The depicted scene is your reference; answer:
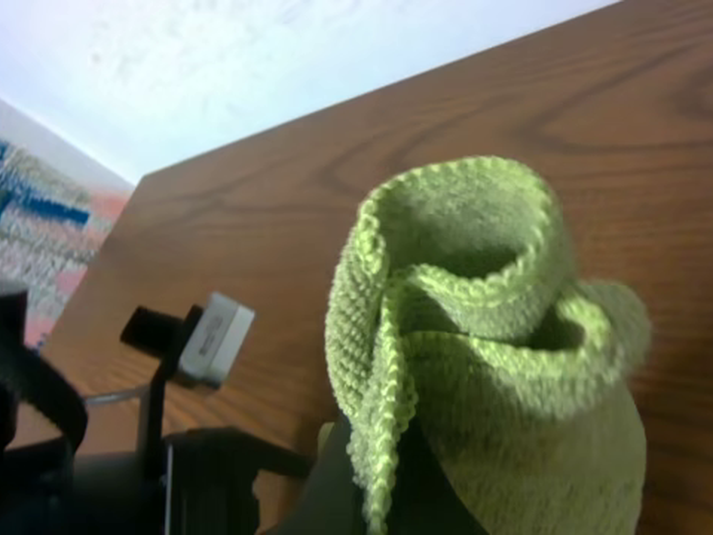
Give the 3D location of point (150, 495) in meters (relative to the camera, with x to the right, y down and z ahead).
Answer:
(-0.082, 0.091, 0.193)

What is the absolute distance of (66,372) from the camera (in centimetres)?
61.6

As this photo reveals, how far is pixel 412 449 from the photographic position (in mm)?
73

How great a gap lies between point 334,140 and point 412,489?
44.0 centimetres

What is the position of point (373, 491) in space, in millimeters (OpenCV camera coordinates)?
(2, 29, 62)

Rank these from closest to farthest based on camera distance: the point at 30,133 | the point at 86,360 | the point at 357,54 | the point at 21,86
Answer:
1. the point at 357,54
2. the point at 86,360
3. the point at 21,86
4. the point at 30,133

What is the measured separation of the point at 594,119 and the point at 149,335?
0.275 m

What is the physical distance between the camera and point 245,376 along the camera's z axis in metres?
0.377

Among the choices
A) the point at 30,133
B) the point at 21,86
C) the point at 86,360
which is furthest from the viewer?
the point at 30,133

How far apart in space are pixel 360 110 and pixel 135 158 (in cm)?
56.8

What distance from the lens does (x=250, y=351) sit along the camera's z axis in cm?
38.9

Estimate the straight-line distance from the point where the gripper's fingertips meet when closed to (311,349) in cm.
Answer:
25.2

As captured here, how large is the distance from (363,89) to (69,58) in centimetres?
45.8

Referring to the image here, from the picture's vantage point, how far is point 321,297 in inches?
14.36

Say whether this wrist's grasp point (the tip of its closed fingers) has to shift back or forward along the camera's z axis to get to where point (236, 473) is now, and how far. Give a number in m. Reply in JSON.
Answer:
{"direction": "forward", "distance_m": 0.111}

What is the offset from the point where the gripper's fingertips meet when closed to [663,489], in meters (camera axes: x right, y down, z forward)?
(0.114, 0.049, 0.083)

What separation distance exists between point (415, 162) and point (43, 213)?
832 mm

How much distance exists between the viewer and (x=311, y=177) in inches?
18.33

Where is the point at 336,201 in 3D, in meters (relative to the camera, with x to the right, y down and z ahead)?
(-0.017, -0.057, 0.416)

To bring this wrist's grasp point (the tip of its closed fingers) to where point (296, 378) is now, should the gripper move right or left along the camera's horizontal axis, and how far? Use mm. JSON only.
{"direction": "left", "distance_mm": 44}

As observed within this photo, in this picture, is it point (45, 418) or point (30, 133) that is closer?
point (45, 418)

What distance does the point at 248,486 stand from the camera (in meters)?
0.214

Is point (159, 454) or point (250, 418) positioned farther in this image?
point (250, 418)

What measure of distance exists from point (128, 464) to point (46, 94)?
0.807 metres

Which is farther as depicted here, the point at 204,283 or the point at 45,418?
the point at 204,283

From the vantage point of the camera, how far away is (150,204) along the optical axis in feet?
2.421

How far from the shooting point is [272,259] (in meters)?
0.436
